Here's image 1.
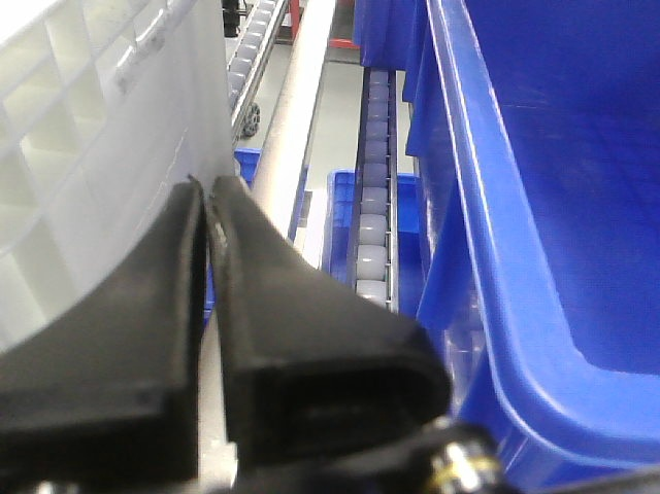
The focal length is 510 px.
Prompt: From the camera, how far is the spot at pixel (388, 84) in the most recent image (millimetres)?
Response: 608

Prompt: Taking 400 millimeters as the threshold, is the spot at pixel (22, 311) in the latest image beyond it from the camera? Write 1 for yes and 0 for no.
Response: 0

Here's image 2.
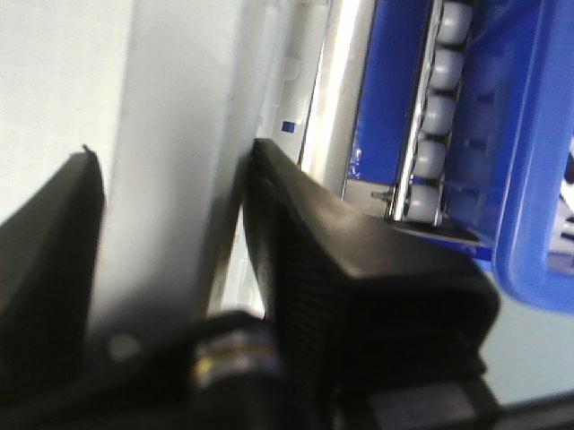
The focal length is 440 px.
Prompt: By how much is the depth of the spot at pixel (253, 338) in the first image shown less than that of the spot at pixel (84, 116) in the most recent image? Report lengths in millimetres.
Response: 217

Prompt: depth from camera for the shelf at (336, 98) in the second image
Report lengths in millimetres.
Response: 313

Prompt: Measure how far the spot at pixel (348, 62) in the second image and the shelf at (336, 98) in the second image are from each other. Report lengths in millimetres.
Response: 27

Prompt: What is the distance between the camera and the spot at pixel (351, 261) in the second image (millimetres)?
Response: 62

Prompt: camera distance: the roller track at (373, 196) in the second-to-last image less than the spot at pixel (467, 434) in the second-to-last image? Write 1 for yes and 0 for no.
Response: 0

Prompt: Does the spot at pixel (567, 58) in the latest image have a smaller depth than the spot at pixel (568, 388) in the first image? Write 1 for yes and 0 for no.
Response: 0

